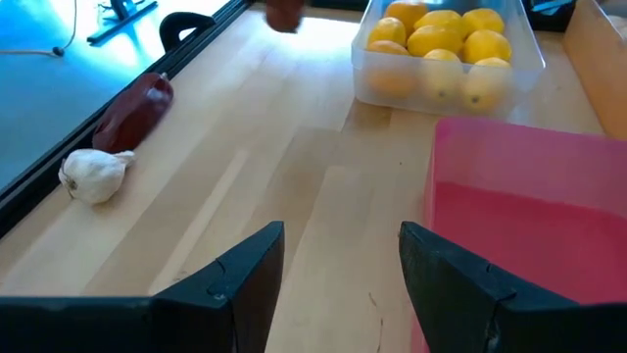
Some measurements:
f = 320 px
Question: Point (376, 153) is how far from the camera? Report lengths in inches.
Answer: 12.5 in.

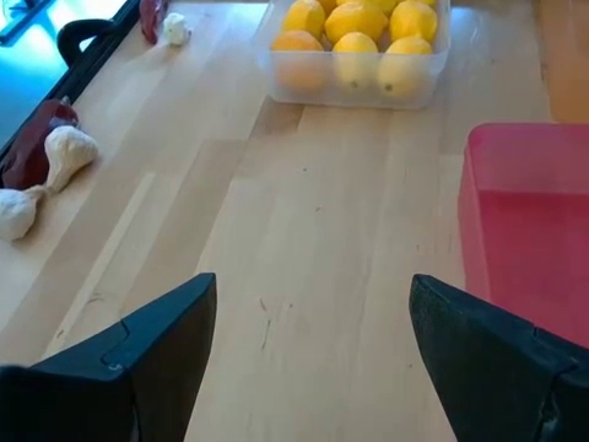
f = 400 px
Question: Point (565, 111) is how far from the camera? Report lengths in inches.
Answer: 15.1 in.

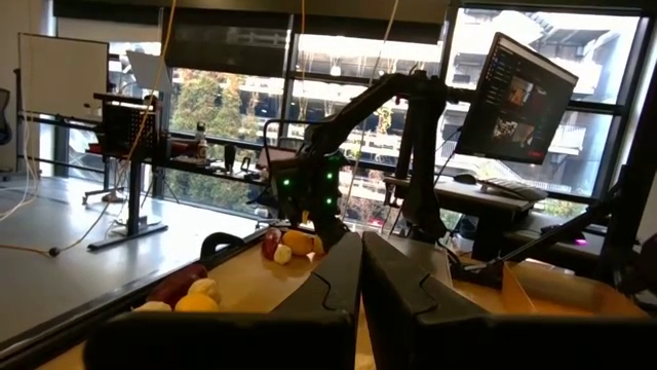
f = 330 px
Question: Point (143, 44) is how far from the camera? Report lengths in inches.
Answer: 141.8 in.

